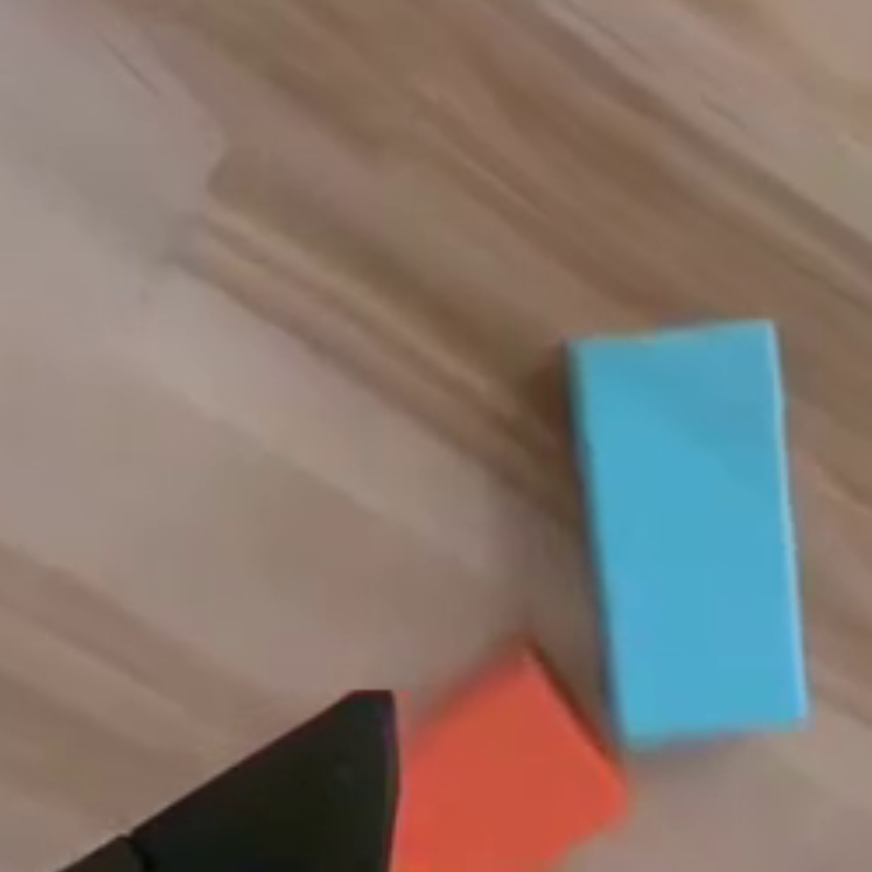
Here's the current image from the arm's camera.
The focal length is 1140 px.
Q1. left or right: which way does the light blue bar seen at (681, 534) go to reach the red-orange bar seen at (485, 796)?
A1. left

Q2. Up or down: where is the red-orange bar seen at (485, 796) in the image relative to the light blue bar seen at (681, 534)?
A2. down

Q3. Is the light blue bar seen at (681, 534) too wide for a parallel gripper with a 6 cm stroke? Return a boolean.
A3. false

